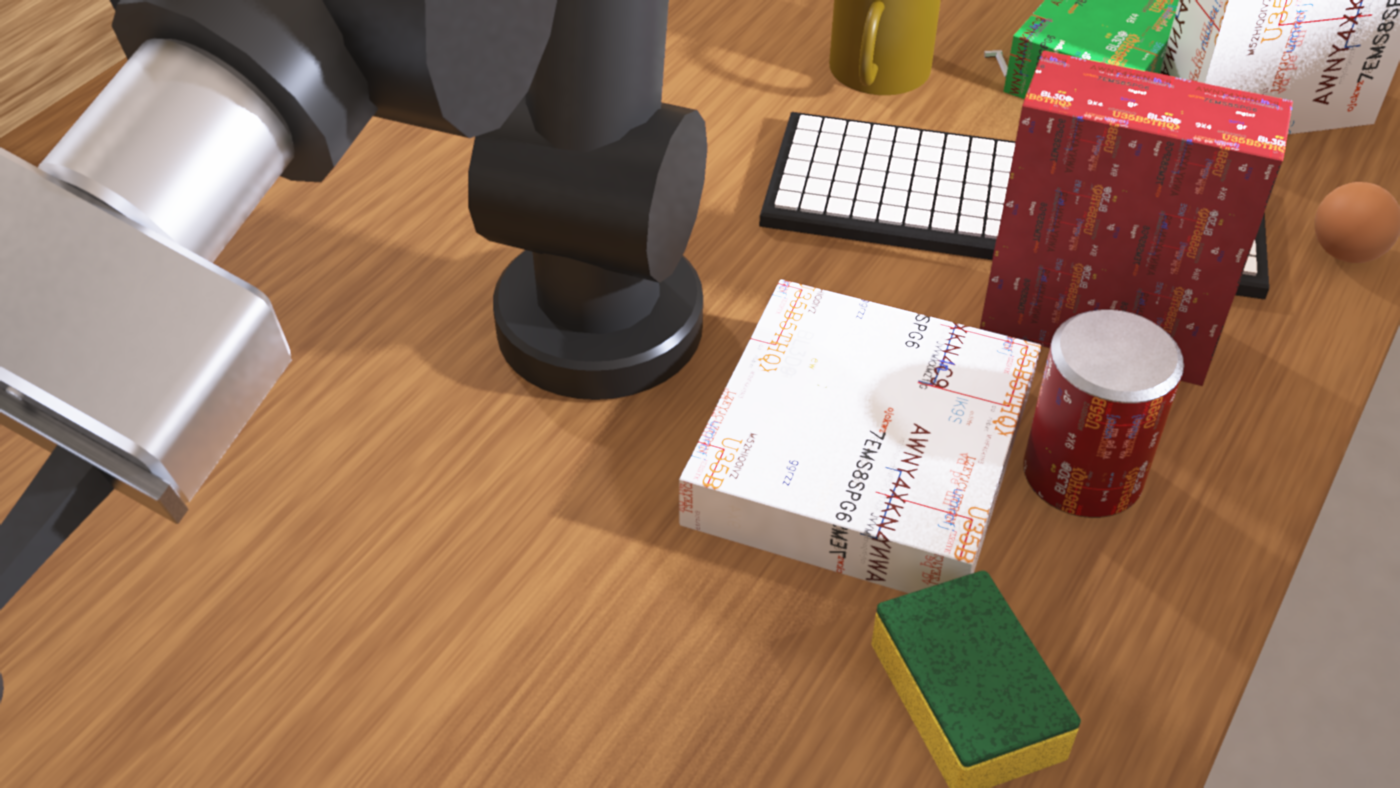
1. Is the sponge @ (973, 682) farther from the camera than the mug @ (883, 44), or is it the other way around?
mug
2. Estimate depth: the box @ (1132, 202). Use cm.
90.4
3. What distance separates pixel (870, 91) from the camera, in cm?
120.7
